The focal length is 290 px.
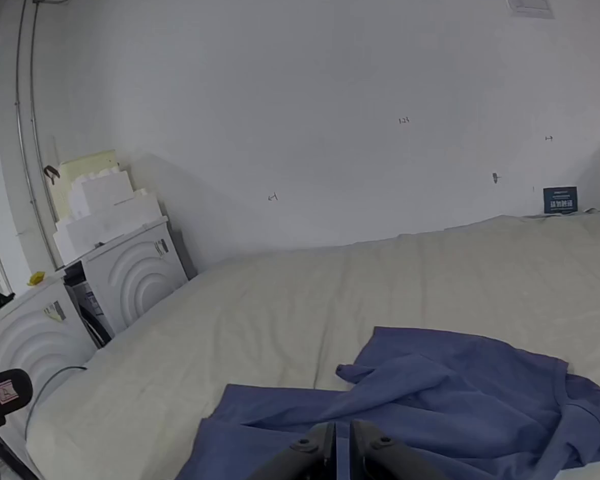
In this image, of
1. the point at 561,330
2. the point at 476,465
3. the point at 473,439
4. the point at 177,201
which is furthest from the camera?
the point at 177,201

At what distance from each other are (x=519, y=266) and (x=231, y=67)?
1436mm

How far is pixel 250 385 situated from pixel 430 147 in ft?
3.53

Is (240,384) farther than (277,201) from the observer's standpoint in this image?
No

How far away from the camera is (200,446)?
366 mm

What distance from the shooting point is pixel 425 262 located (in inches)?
31.13

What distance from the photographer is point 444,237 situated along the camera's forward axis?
950 mm

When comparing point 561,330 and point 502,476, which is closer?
point 502,476

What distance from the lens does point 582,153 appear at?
0.81 metres

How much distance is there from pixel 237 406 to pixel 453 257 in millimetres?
688

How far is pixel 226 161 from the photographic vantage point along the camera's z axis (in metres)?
1.41

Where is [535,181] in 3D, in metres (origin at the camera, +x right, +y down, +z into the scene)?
(0.961, -0.302, 0.938)

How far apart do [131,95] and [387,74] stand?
145.2 cm

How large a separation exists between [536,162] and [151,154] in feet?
6.35

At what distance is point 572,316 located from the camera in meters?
0.36

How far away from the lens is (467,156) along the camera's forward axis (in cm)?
102.9

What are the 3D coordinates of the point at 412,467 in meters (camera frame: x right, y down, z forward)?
(0.028, 0.059, 0.056)

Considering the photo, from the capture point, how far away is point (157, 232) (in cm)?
142.4

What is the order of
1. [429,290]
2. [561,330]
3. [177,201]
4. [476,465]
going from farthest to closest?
[177,201] > [429,290] > [561,330] > [476,465]

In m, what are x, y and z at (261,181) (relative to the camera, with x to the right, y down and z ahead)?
(-0.184, -0.281, 1.379)

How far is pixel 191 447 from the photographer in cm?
37.3

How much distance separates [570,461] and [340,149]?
1.24m

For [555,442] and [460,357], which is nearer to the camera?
[555,442]
